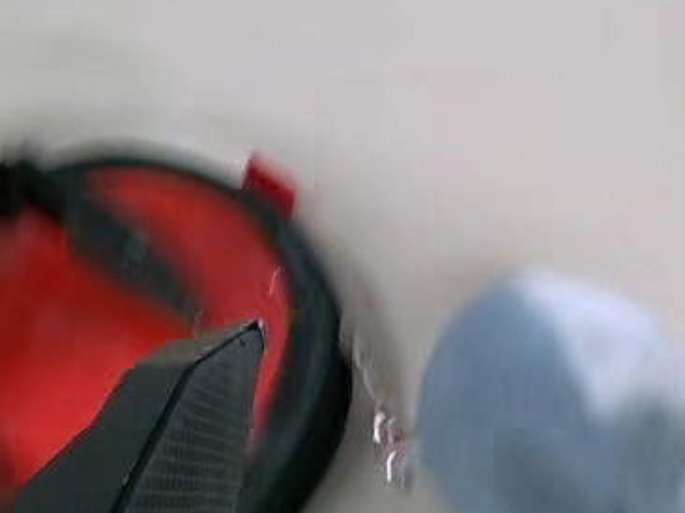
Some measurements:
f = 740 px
### Estimate depth: pixel x=6, y=234.
As far as I can tell, pixel x=6, y=234 is 249 mm from the camera.

### What distance separates pixel x=294, y=334 from the camera?
Relative to the camera, pixel x=294, y=334 sits at a depth of 228 mm.

### Which object has the greater depth, pixel x=221, y=169 or pixel x=437, y=328?
Looking at pixel x=221, y=169 and pixel x=437, y=328, the one further back is pixel x=221, y=169.

